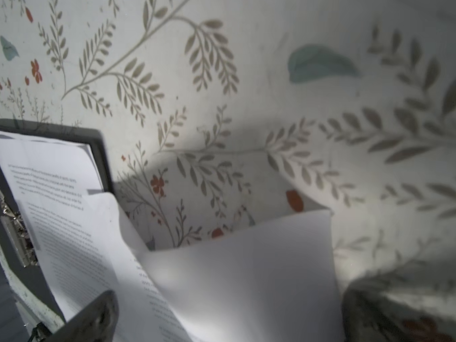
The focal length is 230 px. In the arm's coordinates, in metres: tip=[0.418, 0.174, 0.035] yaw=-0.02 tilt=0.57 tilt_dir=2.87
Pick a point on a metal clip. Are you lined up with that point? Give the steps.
Metal clip: at (15, 229)
Going straight down, the gripper lands at: (256, 265)
Offset right in the picture ≈ -0.343 m
Offset up in the picture ≈ -0.085 m (measured in the arm's xy plane; from this camera angle, the point appears above the landing spot)
Picture right, in the arm's axes = (cos(yaw), sin(yaw)) = (cos(-0.02), sin(-0.02)) = (1.000, -0.020)
Picture up, in the arm's axes = (-sin(yaw), cos(yaw)) = (0.020, 1.000)
Move = offset right · picture right + offset up · picture up = -0.343 · (1.000, -0.020) + (-0.085) · (0.020, 1.000) = (-0.345, -0.078) m
Goal = tip + move = (0.418, 0.174) + (-0.345, -0.078) = (0.073, 0.096) m
Distance to move = √((-0.345)² + (-0.078)²) = 0.354 m
Lined up (within 0.02 m)? 0.354 ≥ 0.02, so no
